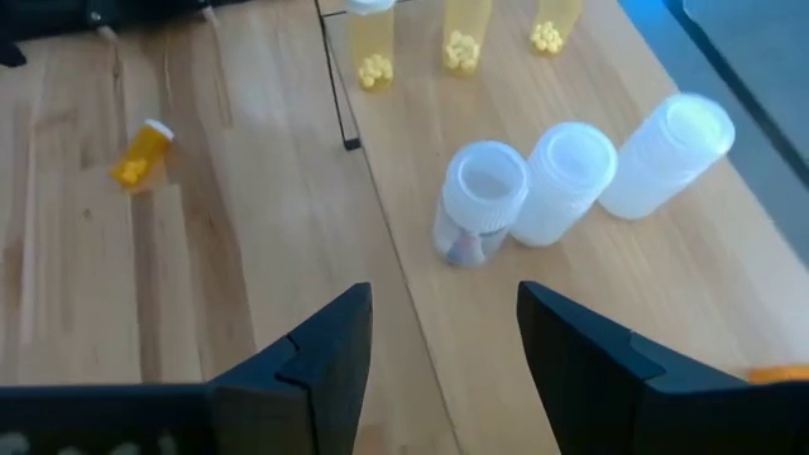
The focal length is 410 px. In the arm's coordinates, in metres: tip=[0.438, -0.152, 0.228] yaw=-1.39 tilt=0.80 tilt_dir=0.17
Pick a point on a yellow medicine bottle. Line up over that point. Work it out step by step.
Yellow medicine bottle: at (369, 56)
Spot straight below the gripper: (432, 349)
Error right in the picture ≈ -0.033 m
Error up in the picture ≈ 0.152 m
Picture right, in the arm's axes = (cos(yaw), sin(yaw)) = (cos(-1.39), sin(-1.39)) = (0.180, -0.984)
Picture up, in the arm's axes = (-sin(yaw), cos(yaw)) = (0.984, 0.180)
Move = error right × picture right + error up × picture up = -0.033 × (0.180, -0.984) + 0.152 × (0.984, 0.180) = (0.144, 0.060) m
New position = tip + move = (0.438, -0.152) + (0.144, 0.060) = (0.582, -0.092) m
Length of the move = √(0.144² + 0.060²) = 0.156 m
Lined up before the move (within 0.02 m)? 0.156 ≥ 0.02, so no
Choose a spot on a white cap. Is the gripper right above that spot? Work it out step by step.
White cap: at (484, 191)
Spot straight below the gripper: (432, 349)
Error right in the picture ≈ 0.017 m
Error up in the picture ≈ 0.048 m
Picture right, in the arm's axes = (cos(yaw), sin(yaw)) = (cos(-1.39), sin(-1.39)) = (0.180, -0.984)
Picture up, in the arm's axes = (-sin(yaw), cos(yaw)) = (0.984, 0.180)
Move = error right × picture right + error up × picture up = 0.017 × (0.180, -0.984) + 0.048 × (0.984, 0.180) = (0.050, -0.008) m
New position = tip + move = (0.438, -0.152) + (0.050, -0.008) = (0.488, -0.160) m
Length of the move = √(0.050² + (-0.008)²) = 0.051 m
Lined up (within 0.02 m)? 0.051 ≥ 0.02, so no
